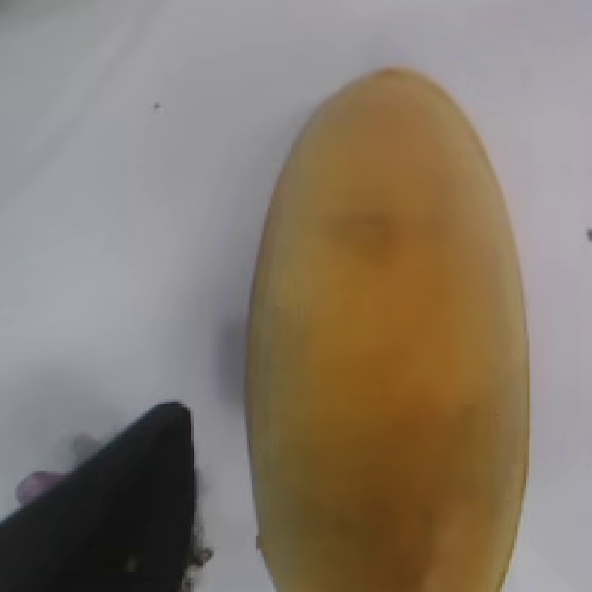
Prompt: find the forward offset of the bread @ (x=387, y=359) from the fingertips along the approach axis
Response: 13 mm.

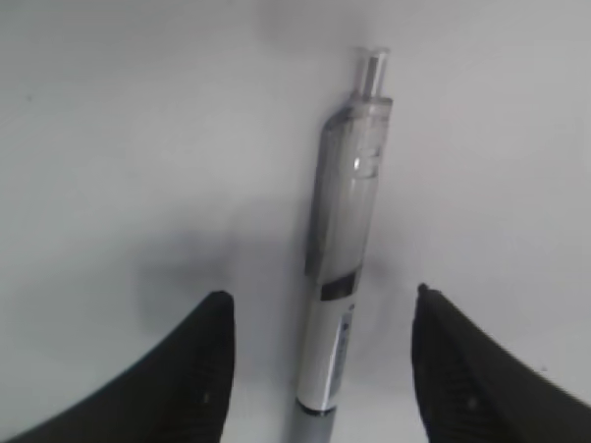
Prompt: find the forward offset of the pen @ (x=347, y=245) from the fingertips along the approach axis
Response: 6 mm.

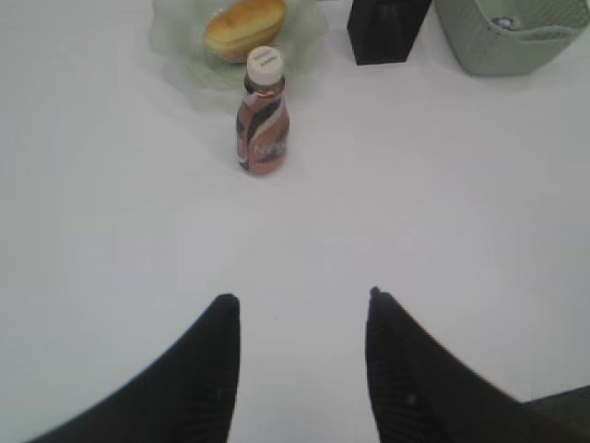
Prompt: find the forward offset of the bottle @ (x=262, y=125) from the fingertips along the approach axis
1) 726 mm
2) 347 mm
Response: 2

